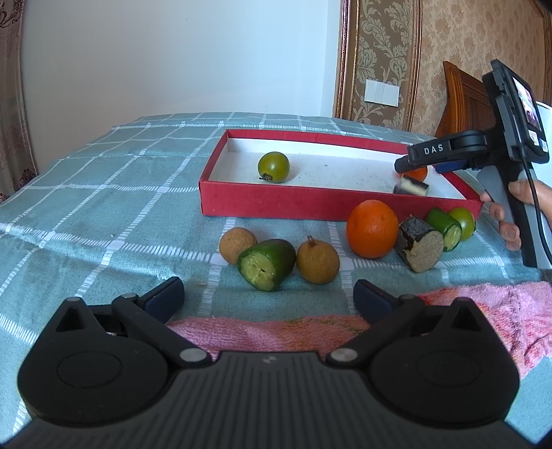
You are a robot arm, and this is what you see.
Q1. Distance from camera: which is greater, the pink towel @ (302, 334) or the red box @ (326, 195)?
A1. The red box.

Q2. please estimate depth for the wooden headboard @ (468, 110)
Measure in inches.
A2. 35.5 in.

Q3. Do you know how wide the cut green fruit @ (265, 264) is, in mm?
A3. 27 mm.

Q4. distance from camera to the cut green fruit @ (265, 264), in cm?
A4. 14.4 cm.

